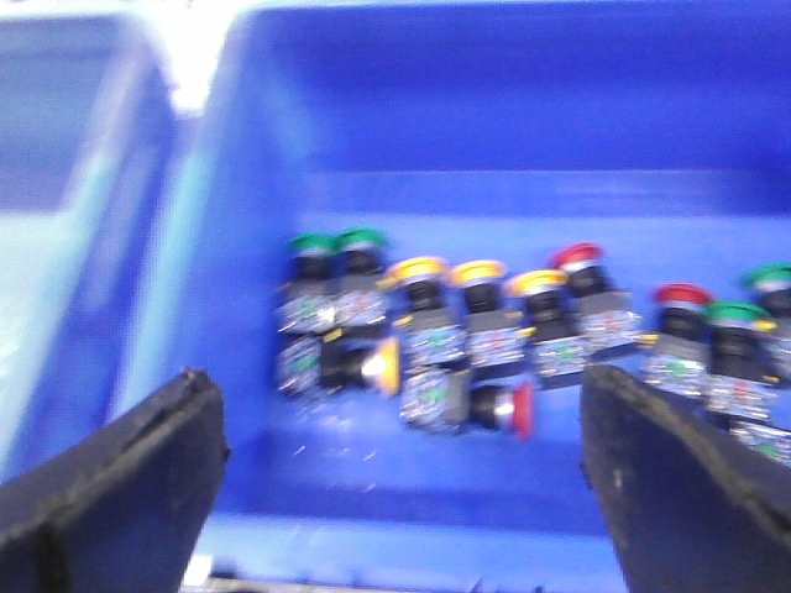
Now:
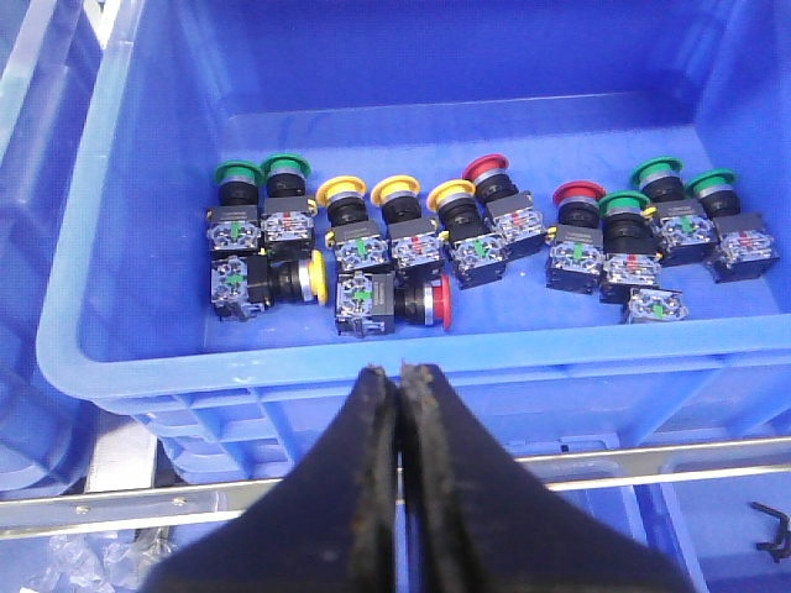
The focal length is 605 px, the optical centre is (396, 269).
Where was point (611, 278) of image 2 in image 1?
[715, 405]
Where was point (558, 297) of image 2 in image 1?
hidden
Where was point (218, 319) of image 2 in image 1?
[284, 401]
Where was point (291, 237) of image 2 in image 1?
[365, 320]
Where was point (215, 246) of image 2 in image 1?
[286, 325]
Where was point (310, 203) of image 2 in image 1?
[387, 281]
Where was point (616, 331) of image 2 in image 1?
hidden
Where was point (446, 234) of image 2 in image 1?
[531, 330]
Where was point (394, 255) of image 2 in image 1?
[473, 349]
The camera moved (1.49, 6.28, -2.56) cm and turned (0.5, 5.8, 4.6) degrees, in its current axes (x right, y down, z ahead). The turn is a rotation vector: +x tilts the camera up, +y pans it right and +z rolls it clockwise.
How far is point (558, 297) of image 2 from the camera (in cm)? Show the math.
In image 1: hidden, so can't triangulate
Depth by eye ≈ 43.1 cm
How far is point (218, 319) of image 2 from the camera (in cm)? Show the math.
In image 1: (284, 401)
Lens distortion: small
With the camera's turn undone = (284, 401) rotated by (-0.5, -5.8, -4.6) degrees = (231, 421)
Parallax in y = 421 - 319 = 102 px
Pixels from centre = 421 - 269 = 152 px
Depth = (focal length × move down - pixels from centre × move ahead) / parallax = (605 × 6.28 - 152 × (-2.56)) / 102 = (3799.4 - (-389.12)) / 102 = 4188.52 / 102 = 41.1 cm
